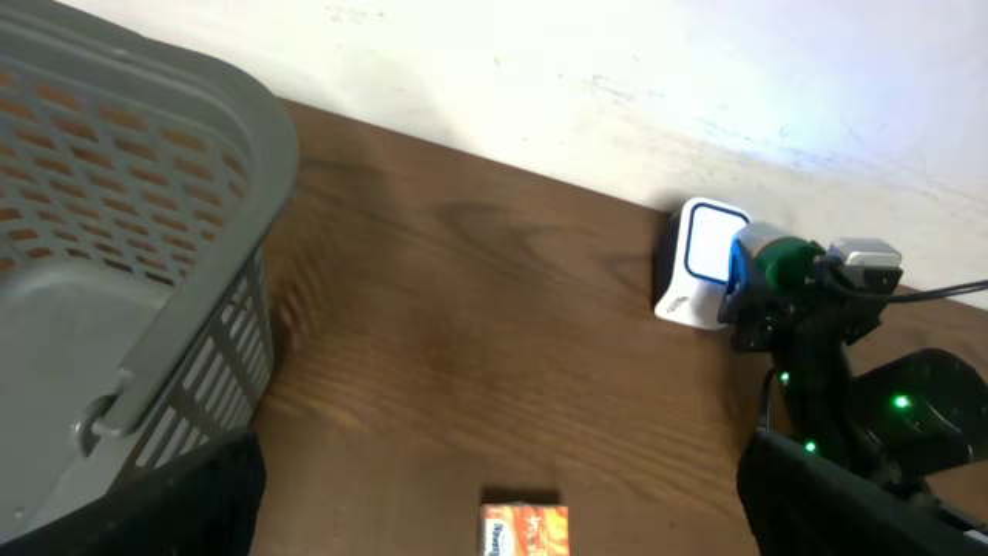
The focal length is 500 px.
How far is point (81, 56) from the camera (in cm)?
24.7
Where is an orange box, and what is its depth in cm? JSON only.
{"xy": [527, 530], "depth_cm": 40.3}
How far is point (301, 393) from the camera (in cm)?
44.8
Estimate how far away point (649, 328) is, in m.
0.56
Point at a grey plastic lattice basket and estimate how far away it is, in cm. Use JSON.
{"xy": [148, 155], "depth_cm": 31.4}
